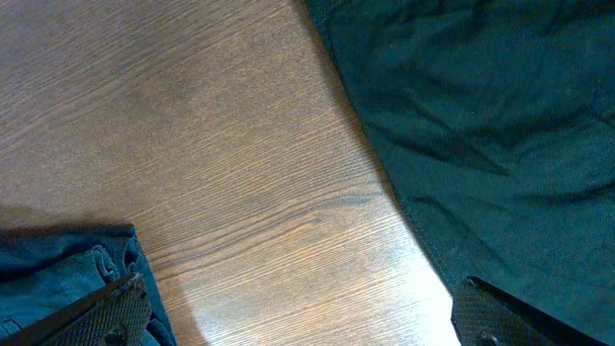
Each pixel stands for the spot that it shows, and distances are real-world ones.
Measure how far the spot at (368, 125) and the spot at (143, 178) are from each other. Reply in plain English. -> About 0.203m apart.
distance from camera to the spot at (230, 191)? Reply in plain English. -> Estimated at 0.288m.
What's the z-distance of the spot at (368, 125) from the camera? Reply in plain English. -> It's about 0.257m away.
